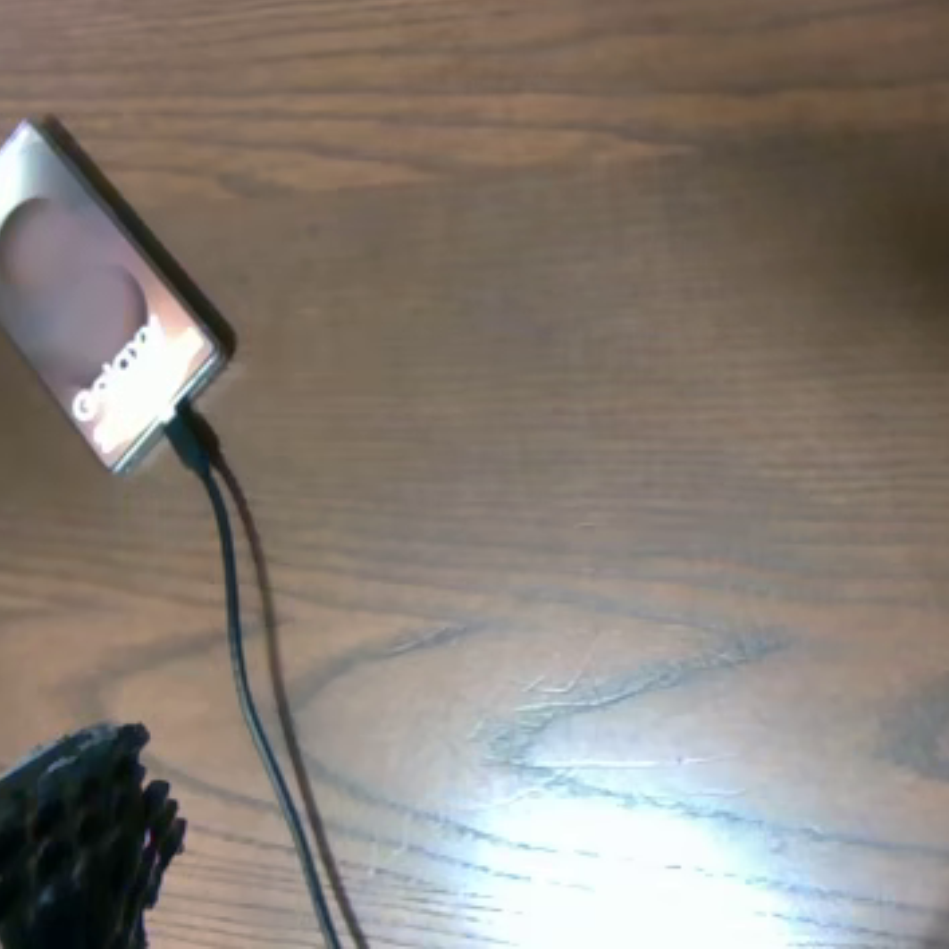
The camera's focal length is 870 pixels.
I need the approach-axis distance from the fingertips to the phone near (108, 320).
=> 29 cm.
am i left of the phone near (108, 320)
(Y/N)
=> N.
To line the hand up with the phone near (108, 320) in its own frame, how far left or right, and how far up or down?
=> 19 cm to the left, then 3 cm down.
